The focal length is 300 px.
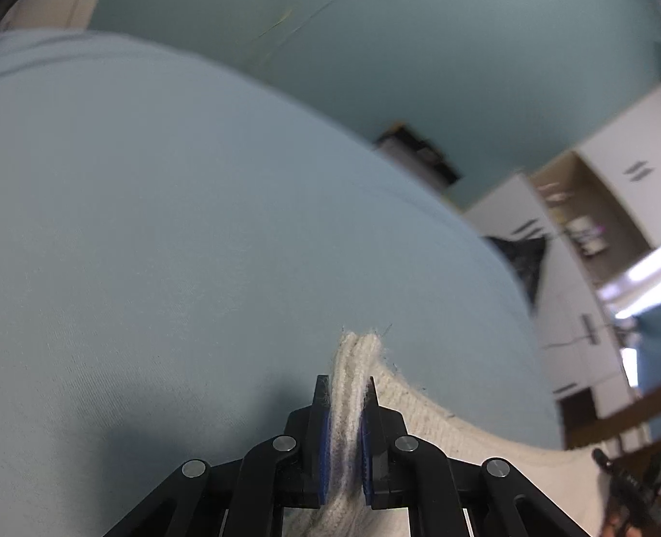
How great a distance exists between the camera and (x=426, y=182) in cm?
136.4

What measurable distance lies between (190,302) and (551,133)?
191.9 centimetres

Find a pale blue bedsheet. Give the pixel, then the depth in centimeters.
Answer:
(147,237), 16.9 centimeters

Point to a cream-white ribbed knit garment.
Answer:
(437, 420)

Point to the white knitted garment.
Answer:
(461, 435)

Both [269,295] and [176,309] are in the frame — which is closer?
[176,309]

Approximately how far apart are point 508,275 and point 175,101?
31.87 inches

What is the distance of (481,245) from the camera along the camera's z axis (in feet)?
2.162

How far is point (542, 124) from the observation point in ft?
3.995

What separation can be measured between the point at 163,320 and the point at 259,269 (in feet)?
0.277

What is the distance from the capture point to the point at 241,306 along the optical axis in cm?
18.7

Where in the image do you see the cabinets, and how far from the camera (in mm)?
(557, 309), 1021 mm

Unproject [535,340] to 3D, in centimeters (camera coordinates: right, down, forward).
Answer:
(50.0, 16.2, 58.8)

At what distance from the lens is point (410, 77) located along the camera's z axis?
1.132 m

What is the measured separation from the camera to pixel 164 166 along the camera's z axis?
0.217 m

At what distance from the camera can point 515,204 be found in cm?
140.6

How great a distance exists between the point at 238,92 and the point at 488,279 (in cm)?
56.7

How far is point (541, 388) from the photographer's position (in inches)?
18.60

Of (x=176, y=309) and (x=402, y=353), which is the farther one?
(x=402, y=353)

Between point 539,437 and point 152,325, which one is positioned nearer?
point 152,325

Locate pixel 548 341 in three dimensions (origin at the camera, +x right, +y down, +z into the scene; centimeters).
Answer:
(93.6, 28.4, 100.6)
